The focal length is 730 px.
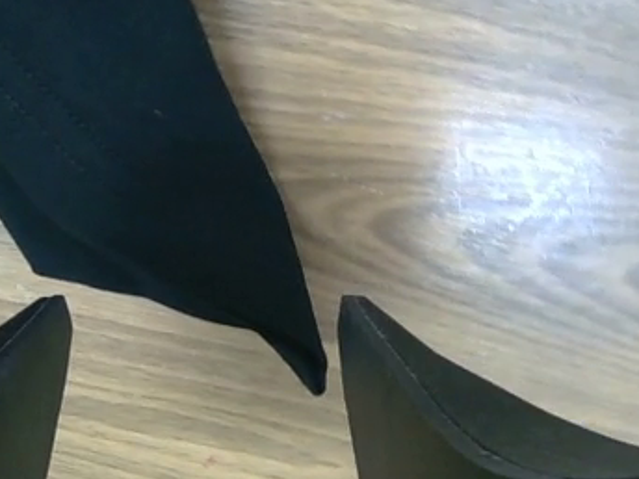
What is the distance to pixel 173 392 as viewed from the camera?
0.202 metres

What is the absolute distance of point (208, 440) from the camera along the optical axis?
0.208 meters

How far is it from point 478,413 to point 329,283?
0.322 ft

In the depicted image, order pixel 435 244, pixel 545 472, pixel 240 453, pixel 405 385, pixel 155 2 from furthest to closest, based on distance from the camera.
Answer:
pixel 240 453 → pixel 435 244 → pixel 155 2 → pixel 405 385 → pixel 545 472

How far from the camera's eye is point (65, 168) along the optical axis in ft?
0.558

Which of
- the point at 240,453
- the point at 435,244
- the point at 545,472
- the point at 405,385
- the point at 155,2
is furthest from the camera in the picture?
the point at 240,453

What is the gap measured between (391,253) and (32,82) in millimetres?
95

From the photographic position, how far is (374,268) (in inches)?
7.27

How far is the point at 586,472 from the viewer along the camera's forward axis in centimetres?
6.6

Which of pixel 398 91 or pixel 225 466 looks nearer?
pixel 398 91

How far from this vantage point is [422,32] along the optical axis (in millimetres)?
161

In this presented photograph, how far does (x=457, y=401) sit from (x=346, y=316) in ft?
0.170

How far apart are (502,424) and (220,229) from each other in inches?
4.03

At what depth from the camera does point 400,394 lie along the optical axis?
99 millimetres

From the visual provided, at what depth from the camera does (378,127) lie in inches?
6.70

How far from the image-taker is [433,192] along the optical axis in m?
0.176

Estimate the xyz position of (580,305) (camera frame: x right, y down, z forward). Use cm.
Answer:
(6.3, 1.6, 18.7)

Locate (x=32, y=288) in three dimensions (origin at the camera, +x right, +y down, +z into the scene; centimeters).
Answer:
(-7.8, 1.3, 19.1)

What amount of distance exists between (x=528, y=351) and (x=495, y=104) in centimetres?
6.5

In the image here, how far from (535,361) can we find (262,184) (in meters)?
0.083

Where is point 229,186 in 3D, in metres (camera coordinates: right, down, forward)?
(-0.021, -0.013, 0.172)
